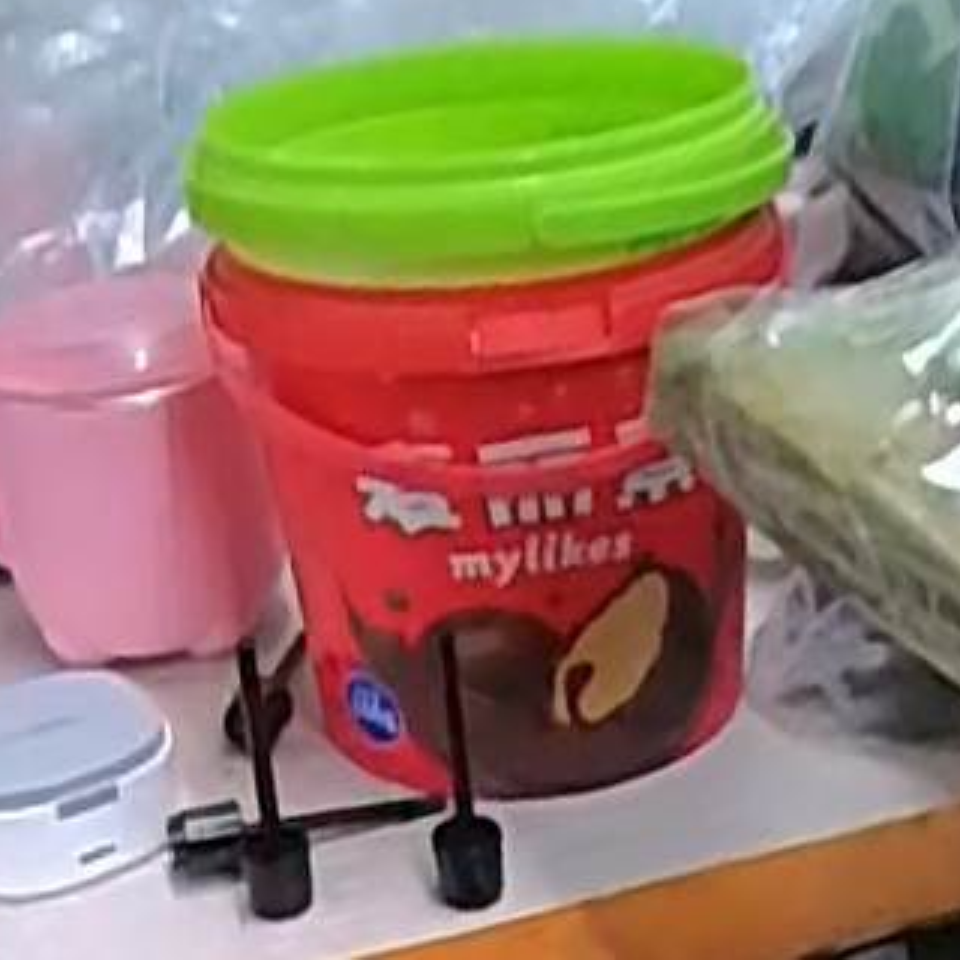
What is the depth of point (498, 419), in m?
0.42
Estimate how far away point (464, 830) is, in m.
0.42
